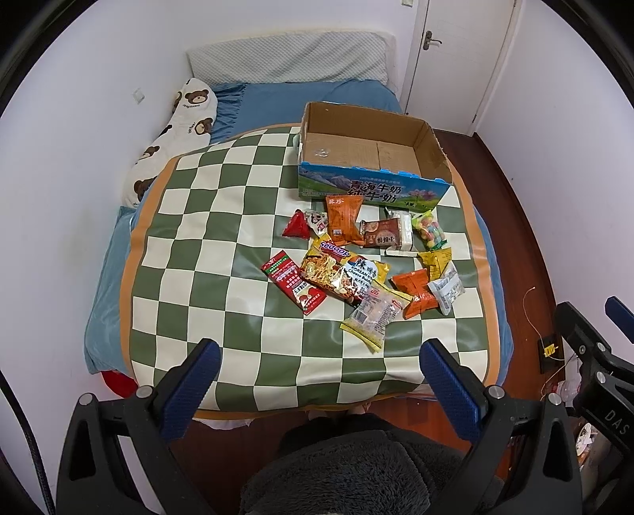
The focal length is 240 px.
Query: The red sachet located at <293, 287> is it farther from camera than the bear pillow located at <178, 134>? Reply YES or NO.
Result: NO
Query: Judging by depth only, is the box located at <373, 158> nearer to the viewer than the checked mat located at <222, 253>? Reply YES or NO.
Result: NO
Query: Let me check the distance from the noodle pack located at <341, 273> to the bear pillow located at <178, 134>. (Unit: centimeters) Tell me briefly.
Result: Around 122 cm.
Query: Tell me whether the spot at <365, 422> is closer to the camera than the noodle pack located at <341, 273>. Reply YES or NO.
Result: NO
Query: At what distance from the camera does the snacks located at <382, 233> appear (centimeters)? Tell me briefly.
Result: 49 cm, roughly.
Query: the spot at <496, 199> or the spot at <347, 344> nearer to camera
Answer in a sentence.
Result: I'd say the spot at <347, 344>.
